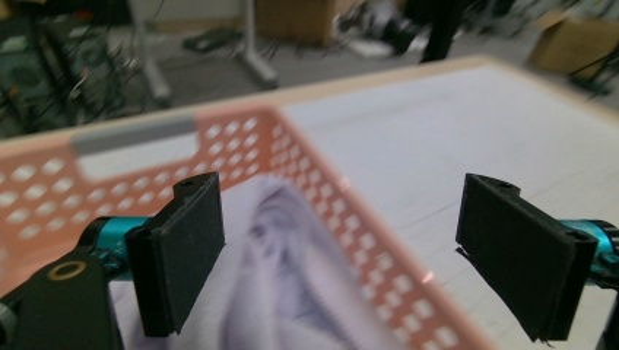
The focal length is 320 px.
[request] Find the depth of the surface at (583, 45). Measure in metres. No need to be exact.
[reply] 2.2 m
